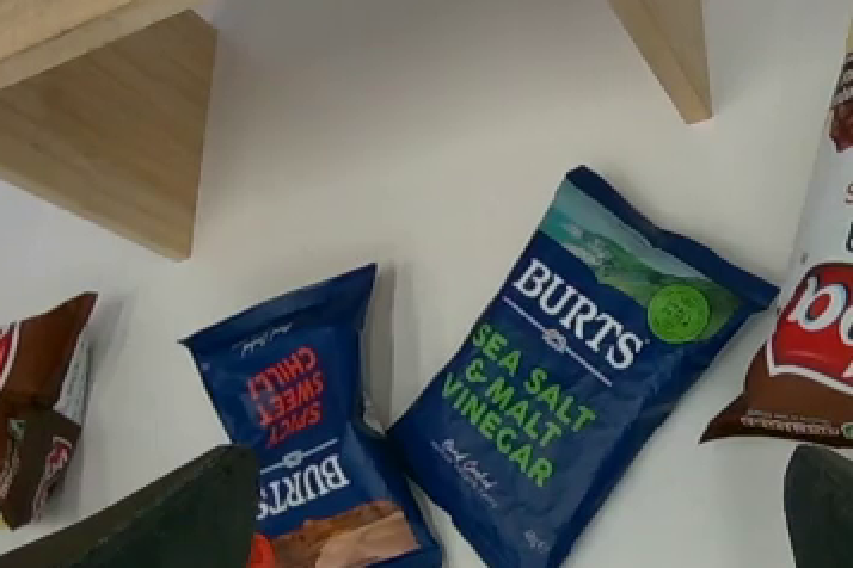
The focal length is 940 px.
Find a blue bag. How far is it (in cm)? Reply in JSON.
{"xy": [610, 311], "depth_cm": 46.5}
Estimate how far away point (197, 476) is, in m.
0.128
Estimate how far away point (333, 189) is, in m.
0.625
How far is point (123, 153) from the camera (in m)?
0.635
